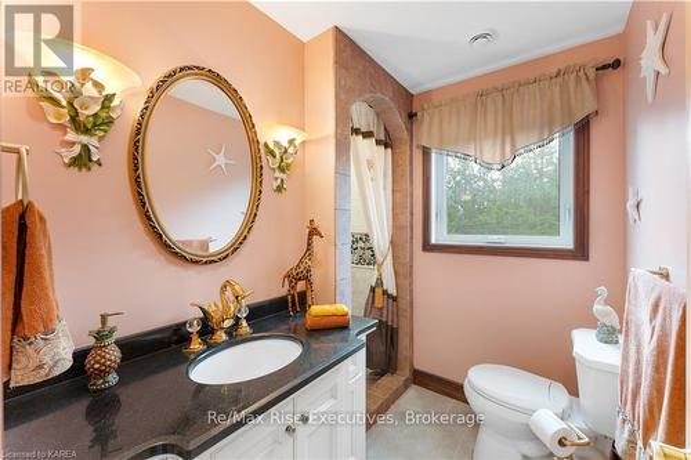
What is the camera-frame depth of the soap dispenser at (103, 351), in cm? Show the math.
Edge pixels: (104, 312), (102, 389)
True span across the view ≈ 22.3 cm
Apparent span = √((104 − 102)² + (389 − 312)²) = 77 px
Focal length ≈ 310 px
Depth = focal length × true span / apparent span = 310 × 22.3 / 77 = 89.8 cm
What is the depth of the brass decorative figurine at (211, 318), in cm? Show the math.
Edge pixels: (191, 304), (232, 305)
True span across the view ≈ 16.1 cm
Apparent span = √((232 − 191)² + (305 − 304)²) = 41 px
Depth = focal length × true span / apparent span = 310 × 16.1 / 41 = 121.7 cm
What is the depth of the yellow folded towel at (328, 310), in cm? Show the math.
Edge pixels: (307, 310), (349, 309)
True span across the view ≈ 18.4 cm
Apparent span = √((349 − 307)² + (310 − 309)²) = 42 px
Depth = focal length × true span / apparent span = 310 × 18.4 / 42 = 135.8 cm
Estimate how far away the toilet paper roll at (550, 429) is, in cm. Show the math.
Edge pixels: (534, 412), (572, 453)
True span across the view ≈ 19.1 cm
Apparent span = √((572 − 534)² + (453 − 412)²) = 56 px
Depth = focal length × true span / apparent span = 310 × 19.1 / 56 = 105.7 cm
